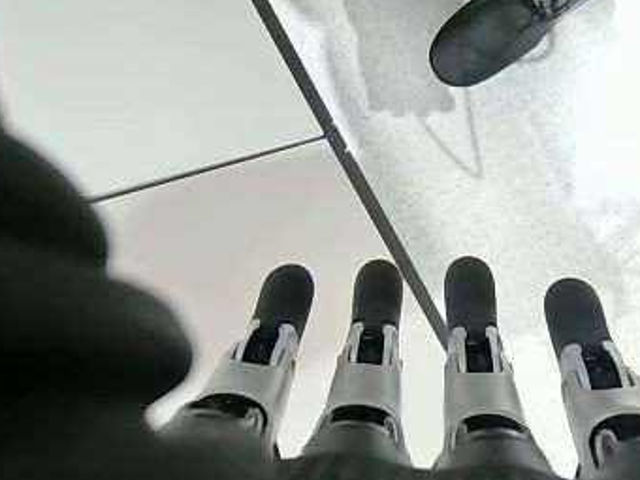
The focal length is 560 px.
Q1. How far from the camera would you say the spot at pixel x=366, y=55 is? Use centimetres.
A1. About 55.8 centimetres

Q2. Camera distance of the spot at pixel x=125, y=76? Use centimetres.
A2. About 32.5 centimetres

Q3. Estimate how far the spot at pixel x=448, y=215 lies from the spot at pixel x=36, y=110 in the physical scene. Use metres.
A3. About 0.393 metres

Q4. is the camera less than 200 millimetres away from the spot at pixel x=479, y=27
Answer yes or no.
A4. No

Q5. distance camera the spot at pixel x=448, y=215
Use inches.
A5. About 22.2 inches

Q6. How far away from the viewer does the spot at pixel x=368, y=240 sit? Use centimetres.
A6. About 47.7 centimetres

